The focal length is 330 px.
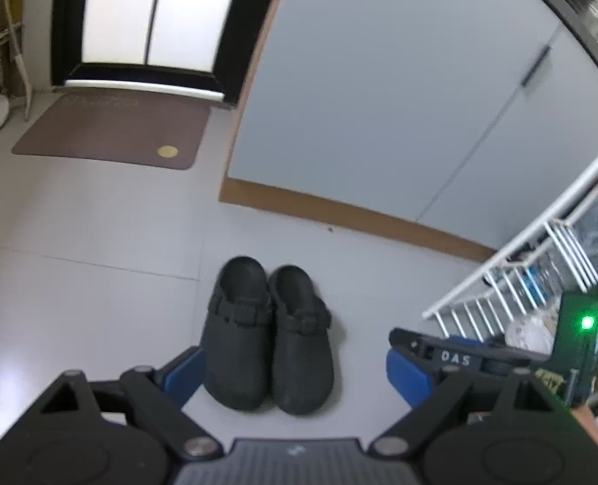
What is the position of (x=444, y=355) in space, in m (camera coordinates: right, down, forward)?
(0.116, 0.087, 0.225)

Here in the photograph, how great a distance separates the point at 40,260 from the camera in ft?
1.661

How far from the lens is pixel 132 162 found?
758 mm

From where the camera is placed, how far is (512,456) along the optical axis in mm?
46

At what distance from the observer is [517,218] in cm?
81.9

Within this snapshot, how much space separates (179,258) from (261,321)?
244 mm

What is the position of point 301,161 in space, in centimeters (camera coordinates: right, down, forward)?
(0.6, -17.3, 67.4)

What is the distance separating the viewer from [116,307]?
1.692ft

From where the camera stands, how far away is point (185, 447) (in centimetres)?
5.6

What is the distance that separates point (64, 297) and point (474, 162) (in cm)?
92.1

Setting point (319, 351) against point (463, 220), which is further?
point (463, 220)

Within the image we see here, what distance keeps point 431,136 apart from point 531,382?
64.6 cm

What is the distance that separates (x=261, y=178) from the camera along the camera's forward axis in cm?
70.3

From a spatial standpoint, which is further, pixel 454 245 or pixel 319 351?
pixel 454 245

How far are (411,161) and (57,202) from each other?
2.702 feet

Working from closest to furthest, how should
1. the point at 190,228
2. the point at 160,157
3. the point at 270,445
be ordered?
the point at 270,445
the point at 190,228
the point at 160,157

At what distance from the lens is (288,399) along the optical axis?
475 mm
